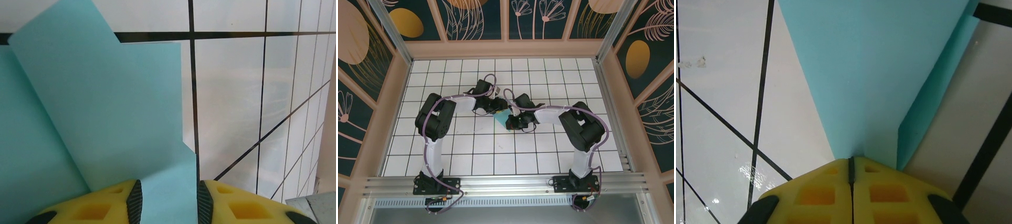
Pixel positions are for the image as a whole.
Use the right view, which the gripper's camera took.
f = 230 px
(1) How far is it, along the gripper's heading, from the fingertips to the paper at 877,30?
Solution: Roughly 7 mm.
